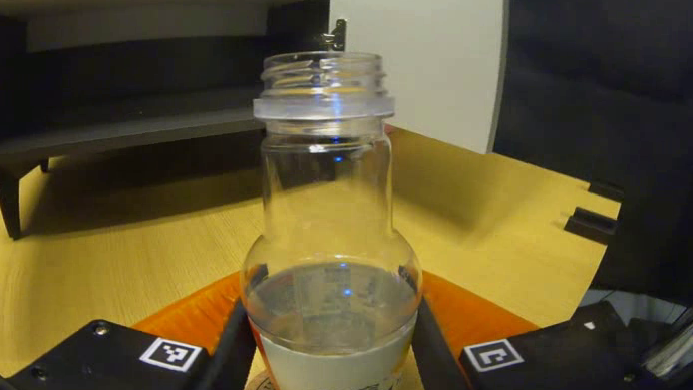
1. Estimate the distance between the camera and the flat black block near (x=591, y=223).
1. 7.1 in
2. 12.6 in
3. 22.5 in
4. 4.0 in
2
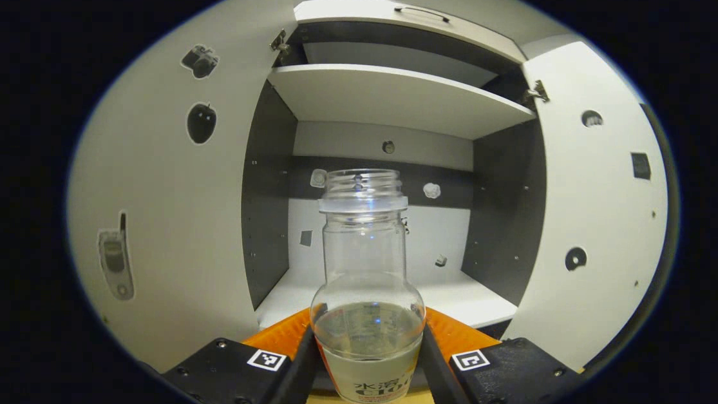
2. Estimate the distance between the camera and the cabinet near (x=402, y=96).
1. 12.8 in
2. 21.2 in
1
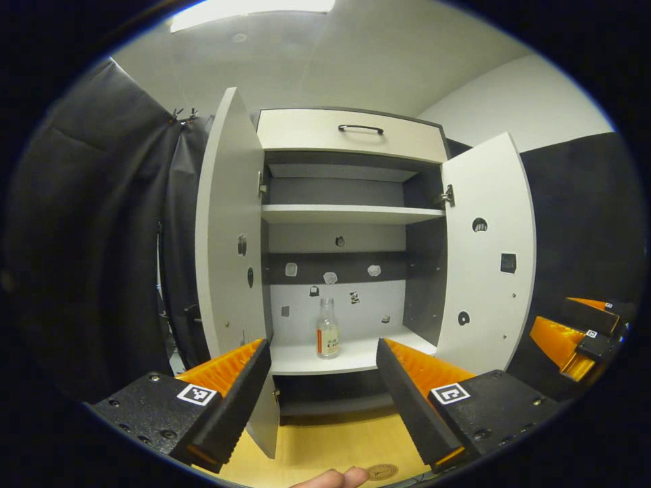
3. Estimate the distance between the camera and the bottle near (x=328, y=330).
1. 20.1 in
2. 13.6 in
1
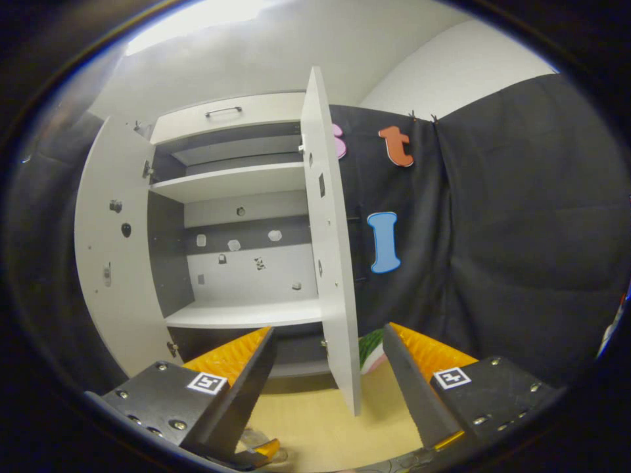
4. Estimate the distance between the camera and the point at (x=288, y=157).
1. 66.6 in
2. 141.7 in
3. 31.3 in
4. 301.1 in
3
